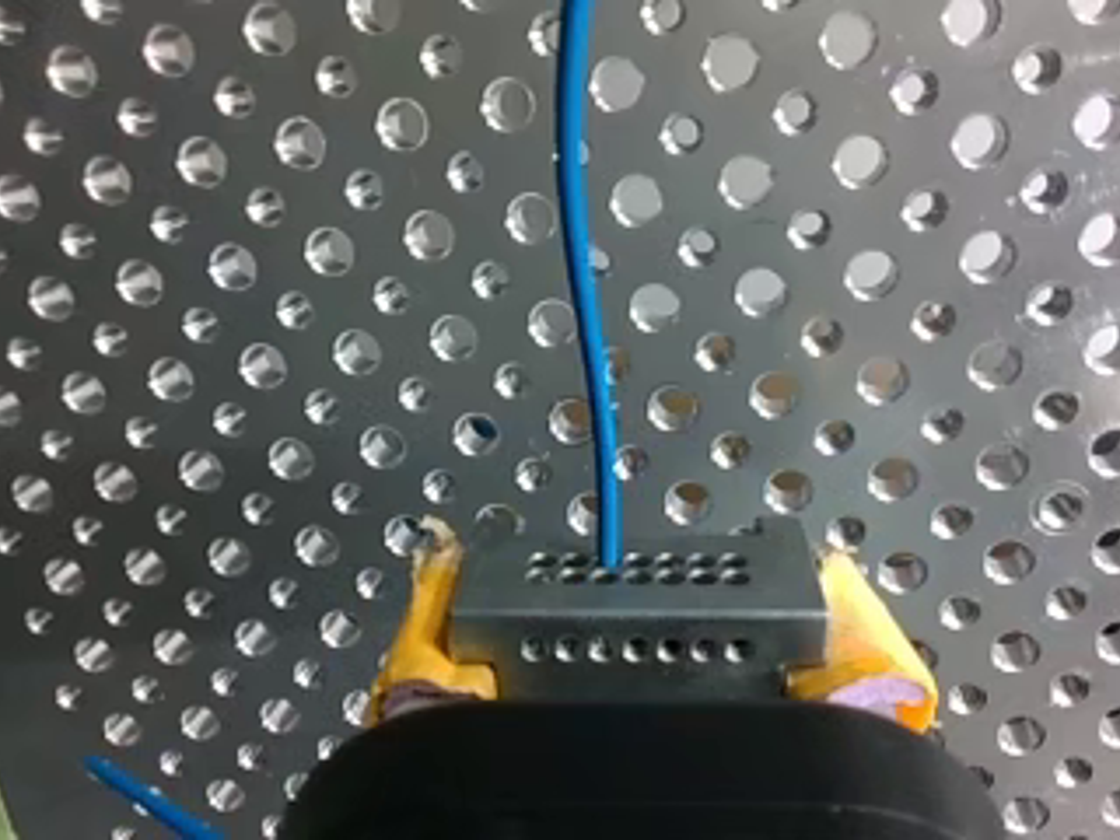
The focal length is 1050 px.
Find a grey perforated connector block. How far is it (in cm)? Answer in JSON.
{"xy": [684, 624], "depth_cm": 11.4}
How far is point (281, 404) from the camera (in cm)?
21.5
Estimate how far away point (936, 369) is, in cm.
19.6
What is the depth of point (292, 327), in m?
0.209
